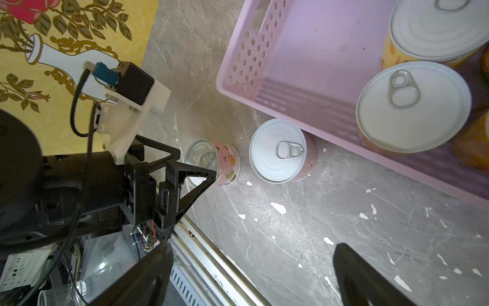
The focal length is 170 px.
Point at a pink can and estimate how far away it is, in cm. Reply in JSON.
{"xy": [213, 155], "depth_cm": 26.7}
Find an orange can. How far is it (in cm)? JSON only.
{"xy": [438, 31], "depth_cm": 14.6}
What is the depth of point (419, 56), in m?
0.150
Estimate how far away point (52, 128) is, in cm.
46.6
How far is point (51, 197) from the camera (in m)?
0.143
